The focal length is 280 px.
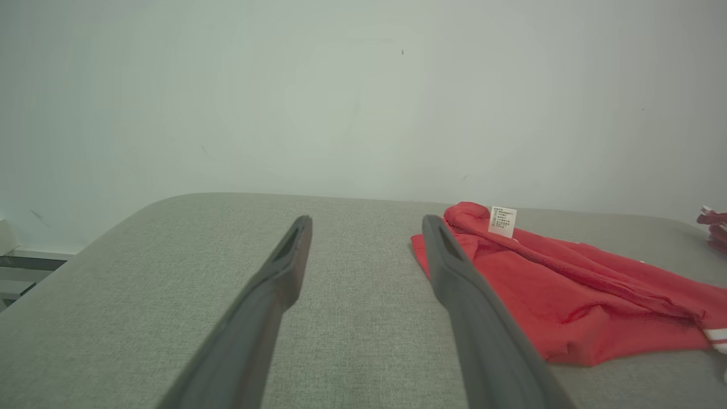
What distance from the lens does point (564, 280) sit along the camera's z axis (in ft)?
0.851

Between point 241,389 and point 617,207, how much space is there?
948 mm

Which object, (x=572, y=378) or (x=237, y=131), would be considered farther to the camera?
(x=237, y=131)

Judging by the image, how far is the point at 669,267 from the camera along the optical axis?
360 mm

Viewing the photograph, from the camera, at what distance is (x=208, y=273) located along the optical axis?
28.1cm

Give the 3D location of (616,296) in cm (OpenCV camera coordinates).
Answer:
(23.9, 7.7, 25.4)

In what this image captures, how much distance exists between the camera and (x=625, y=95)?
594 millimetres

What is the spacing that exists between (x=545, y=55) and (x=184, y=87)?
0.743m

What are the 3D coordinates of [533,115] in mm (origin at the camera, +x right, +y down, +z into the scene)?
(371, -223, 602)

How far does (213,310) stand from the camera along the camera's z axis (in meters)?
0.241

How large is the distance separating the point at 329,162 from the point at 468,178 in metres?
0.327

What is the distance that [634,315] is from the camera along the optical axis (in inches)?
9.82

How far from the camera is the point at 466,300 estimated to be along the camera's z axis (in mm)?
73

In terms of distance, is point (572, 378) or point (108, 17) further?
point (108, 17)

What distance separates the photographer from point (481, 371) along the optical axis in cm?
6.0

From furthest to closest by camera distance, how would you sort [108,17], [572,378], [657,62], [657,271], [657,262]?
[657,62]
[108,17]
[657,262]
[657,271]
[572,378]

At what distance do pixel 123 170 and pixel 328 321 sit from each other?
661 mm
